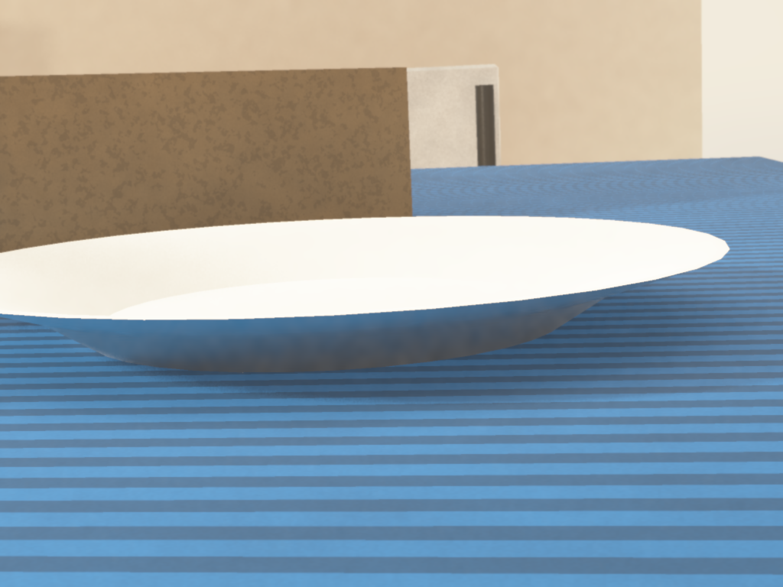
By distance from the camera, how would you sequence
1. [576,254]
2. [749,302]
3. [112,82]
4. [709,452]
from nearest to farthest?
1. [709,452]
2. [749,302]
3. [576,254]
4. [112,82]

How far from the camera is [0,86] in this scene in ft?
1.649

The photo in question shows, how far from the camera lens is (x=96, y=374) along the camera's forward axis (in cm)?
27.6

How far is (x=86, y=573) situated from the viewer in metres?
0.154

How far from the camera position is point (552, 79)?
5.263 m

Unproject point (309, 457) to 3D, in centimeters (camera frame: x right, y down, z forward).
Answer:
(-1.3, 2.7, 20.2)

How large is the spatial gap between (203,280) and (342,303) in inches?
2.36

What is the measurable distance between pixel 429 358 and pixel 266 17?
4318 mm

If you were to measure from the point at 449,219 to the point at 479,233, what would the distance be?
0.018 meters

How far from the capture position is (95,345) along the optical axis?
281mm

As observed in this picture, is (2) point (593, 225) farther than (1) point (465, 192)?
No

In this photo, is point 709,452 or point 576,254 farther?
point 576,254

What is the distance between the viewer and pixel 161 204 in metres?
0.542

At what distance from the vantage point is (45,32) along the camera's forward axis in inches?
157.24

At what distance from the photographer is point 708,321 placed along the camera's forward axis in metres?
0.310

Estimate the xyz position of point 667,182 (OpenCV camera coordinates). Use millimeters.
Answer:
(183, -74, 829)

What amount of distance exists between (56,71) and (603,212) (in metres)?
3.668
